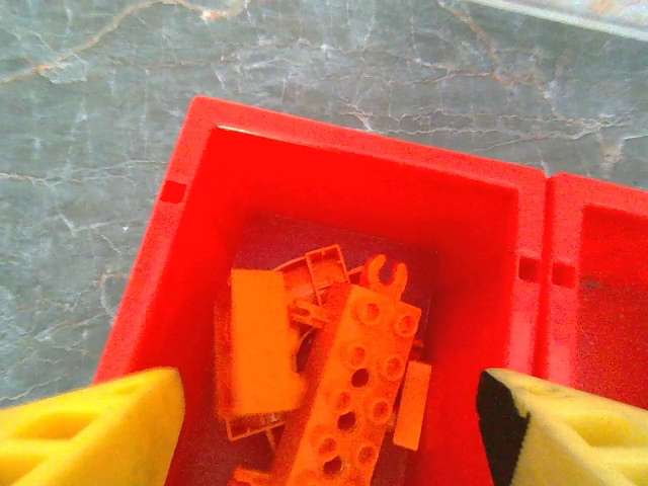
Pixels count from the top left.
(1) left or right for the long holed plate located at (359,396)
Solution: right
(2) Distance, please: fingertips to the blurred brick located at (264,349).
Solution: 5.2 cm
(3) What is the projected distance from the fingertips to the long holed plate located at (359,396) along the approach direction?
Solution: 3.0 cm
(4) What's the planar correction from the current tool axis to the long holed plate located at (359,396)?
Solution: 1.2 cm to the right, 3.4 cm down
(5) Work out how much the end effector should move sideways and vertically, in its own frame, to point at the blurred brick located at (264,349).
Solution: 2.1 cm to the left, 2.3 cm down
